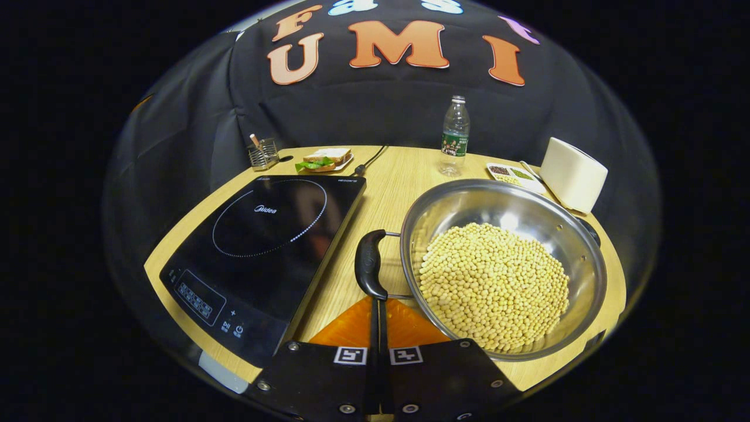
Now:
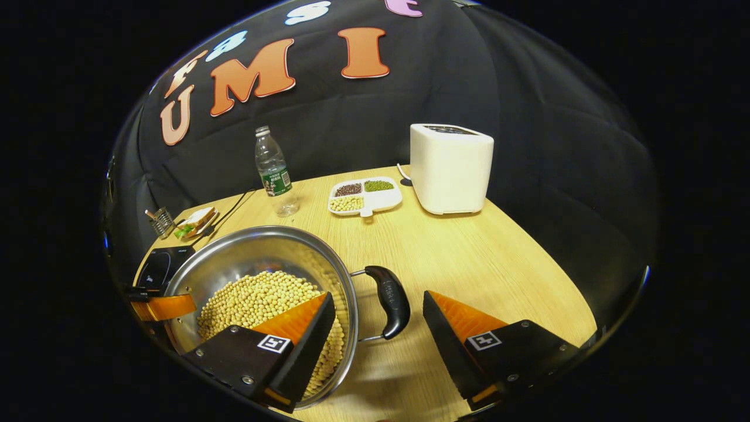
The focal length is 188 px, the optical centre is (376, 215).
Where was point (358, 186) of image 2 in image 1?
[505, 170]
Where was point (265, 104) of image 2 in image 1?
[415, 73]
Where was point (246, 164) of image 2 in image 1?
[380, 121]
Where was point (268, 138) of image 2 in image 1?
[463, 106]
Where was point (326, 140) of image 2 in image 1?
hidden
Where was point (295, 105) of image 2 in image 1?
[443, 83]
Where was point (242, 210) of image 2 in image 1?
[387, 161]
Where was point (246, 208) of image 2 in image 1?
[393, 160]
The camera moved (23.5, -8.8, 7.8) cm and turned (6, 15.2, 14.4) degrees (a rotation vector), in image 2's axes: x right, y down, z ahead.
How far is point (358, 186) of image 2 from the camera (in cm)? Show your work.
In image 1: (505, 170)
Lens distortion: too large to triangulate
Depth: about 41.8 cm
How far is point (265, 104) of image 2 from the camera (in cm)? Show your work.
In image 1: (415, 73)
Lens distortion: too large to triangulate
Depth: about 41.9 cm
